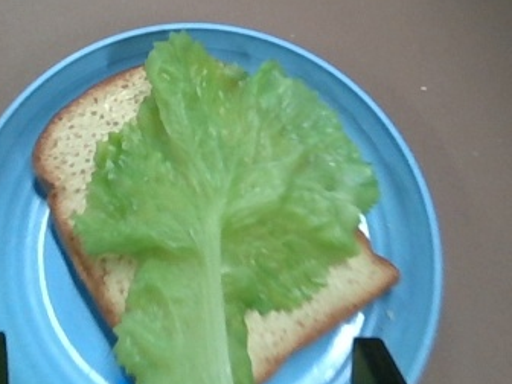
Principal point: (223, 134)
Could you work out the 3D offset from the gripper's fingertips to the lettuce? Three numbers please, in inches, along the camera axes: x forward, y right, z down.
(2.4, 0.6, -1.5)

